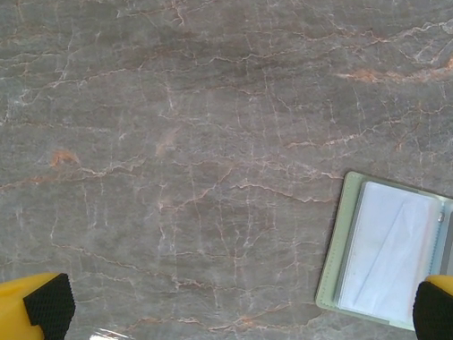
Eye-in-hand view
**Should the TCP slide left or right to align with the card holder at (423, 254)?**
right

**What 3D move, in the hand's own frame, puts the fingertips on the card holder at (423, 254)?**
0.135 metres to the right; 0.106 metres down; 0.139 metres forward.

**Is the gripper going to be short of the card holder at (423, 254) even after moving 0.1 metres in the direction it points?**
Yes.

